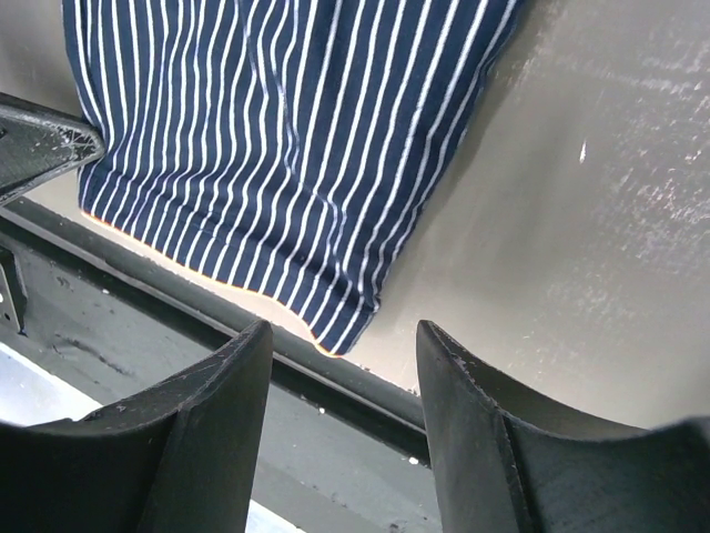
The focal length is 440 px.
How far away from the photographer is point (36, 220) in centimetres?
28.6

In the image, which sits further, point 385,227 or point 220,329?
point 220,329

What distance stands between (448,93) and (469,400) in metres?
0.087

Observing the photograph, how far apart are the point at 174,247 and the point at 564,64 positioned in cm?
16.0

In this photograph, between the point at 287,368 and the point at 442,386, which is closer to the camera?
the point at 442,386

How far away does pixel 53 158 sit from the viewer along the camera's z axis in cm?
18.5

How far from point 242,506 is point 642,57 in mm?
153

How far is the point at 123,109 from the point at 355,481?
21.9 centimetres

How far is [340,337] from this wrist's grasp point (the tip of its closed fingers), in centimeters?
2.3

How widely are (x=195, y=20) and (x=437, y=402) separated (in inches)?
5.99

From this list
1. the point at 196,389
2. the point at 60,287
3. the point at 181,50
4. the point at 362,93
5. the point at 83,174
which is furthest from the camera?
the point at 60,287

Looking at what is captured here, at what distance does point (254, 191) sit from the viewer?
0.557 feet

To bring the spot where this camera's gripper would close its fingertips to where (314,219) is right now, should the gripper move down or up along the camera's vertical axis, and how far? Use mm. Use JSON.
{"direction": "up", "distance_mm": 39}

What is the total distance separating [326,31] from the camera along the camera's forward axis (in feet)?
0.429

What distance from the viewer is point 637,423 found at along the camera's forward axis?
16.1 centimetres

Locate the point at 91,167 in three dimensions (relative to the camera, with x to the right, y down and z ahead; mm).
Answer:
(-121, -47, 198)

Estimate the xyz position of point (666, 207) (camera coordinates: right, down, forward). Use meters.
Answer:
(0.091, -0.018, 0.125)

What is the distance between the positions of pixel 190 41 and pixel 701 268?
0.187 meters

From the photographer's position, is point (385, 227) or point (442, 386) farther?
point (385, 227)

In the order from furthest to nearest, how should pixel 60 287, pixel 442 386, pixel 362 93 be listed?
pixel 60 287, pixel 362 93, pixel 442 386

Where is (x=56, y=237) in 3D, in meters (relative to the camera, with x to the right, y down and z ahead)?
(-0.198, -0.022, 0.285)

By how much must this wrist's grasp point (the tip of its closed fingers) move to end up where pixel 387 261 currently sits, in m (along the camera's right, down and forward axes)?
(0.016, -0.023, 0.013)

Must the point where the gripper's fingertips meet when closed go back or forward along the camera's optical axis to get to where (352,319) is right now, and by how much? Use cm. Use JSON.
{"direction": "forward", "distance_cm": 2.0}

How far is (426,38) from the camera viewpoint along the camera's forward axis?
11.9 centimetres

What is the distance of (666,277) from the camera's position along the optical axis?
0.438 feet

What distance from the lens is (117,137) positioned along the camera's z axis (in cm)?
18.9

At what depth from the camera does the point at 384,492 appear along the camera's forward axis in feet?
0.778
